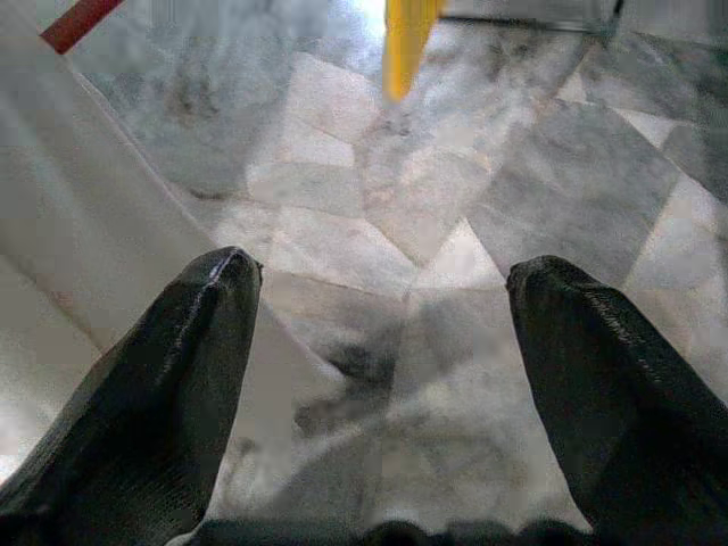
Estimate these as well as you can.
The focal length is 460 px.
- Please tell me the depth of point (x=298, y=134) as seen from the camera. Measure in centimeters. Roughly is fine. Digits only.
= 103
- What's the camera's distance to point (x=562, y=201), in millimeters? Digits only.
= 895
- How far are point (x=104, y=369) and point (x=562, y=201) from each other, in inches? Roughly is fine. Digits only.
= 37
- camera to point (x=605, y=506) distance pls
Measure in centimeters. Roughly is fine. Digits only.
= 7
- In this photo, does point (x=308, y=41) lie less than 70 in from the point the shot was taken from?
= yes
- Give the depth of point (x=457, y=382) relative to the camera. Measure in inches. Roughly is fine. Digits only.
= 29
